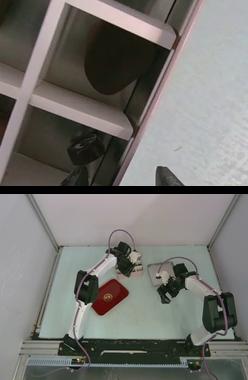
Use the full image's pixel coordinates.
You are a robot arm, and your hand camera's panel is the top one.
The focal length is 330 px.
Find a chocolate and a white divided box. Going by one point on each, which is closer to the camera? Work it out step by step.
Chocolate: at (115, 56), depth ≈ 14.4 cm
White divided box: at (42, 33), depth ≈ 11.9 cm
Comparison: 11.9 < 14.4
Closer: white divided box
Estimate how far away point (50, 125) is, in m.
0.181
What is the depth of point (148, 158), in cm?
19.3
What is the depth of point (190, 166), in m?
0.197
